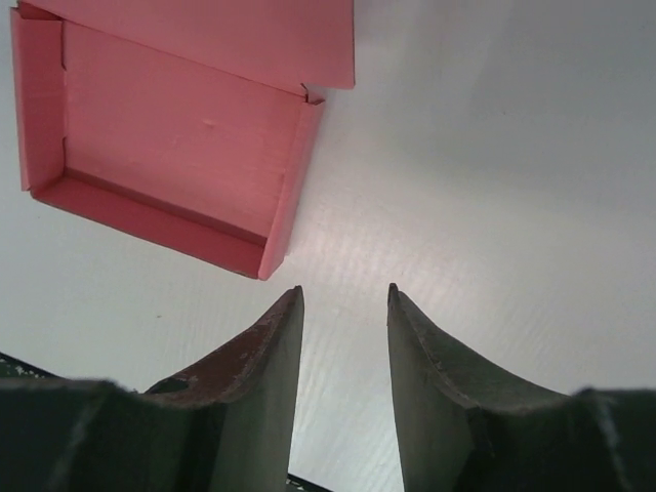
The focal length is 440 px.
### Need the left-right offset of the pink paper box at [168, 110] wrt the fingertips.
A) 8.1 centimeters to the right
B) 8.1 centimeters to the left
B)

### 6 centimeters forward along the gripper axis — would that still leave it short of the pink paper box at [168, 110]?
A) No
B) Yes
B)

